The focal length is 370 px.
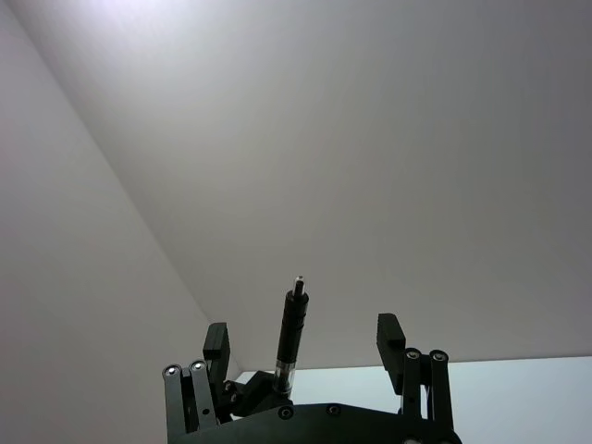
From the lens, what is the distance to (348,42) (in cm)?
49.0

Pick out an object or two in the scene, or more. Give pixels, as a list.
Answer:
- pen [288,337]

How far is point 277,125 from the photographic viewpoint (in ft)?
1.989

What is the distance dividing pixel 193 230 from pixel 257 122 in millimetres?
344

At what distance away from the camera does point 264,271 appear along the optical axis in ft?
2.570

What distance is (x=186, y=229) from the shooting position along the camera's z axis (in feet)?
2.843

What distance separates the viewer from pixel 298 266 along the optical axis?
725mm

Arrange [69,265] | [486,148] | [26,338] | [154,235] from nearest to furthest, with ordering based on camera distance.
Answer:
1. [486,148]
2. [26,338]
3. [69,265]
4. [154,235]

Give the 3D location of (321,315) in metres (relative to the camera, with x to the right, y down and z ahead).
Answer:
(0.056, 0.192, 0.749)

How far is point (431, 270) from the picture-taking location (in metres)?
0.570

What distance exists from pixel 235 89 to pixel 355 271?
0.379 metres

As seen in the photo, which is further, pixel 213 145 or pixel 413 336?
pixel 213 145

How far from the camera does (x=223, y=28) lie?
0.576m

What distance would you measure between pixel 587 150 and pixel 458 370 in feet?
1.270

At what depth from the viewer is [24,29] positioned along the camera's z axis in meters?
0.748

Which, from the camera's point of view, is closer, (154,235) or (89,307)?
(89,307)

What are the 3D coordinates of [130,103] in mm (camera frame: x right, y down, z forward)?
(-344, -252, 763)

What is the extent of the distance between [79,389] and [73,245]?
0.281 meters
